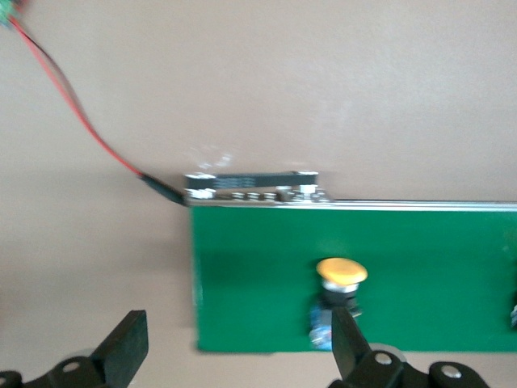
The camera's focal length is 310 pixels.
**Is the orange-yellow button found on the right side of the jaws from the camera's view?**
Yes.

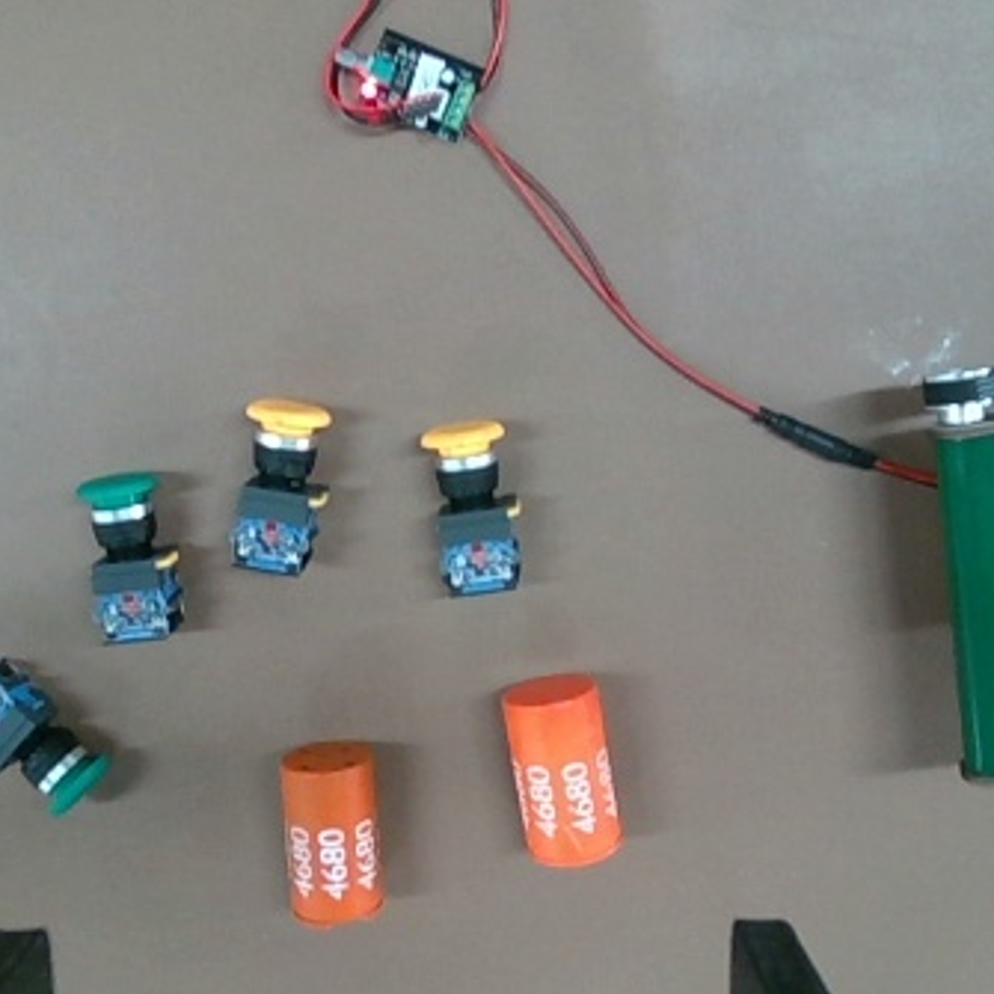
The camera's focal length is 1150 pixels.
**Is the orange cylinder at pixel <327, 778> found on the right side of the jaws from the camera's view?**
No.

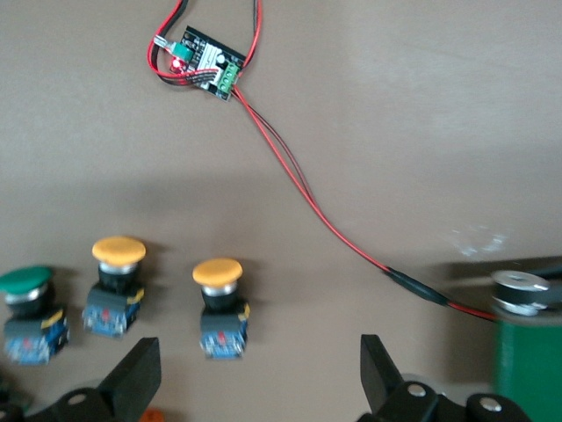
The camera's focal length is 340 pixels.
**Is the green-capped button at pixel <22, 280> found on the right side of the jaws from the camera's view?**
No.

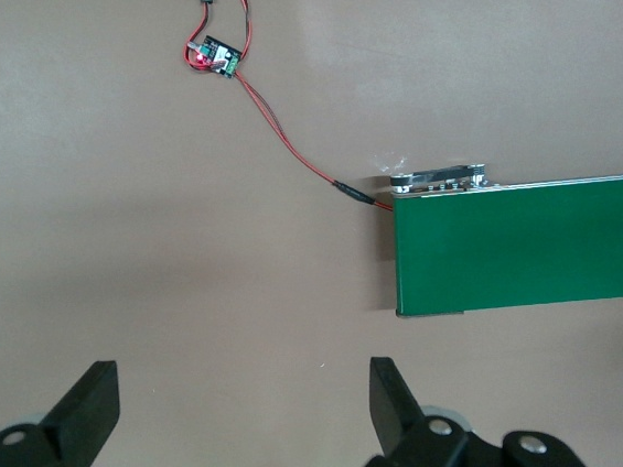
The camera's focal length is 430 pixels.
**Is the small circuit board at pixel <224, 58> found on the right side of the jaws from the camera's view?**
No.

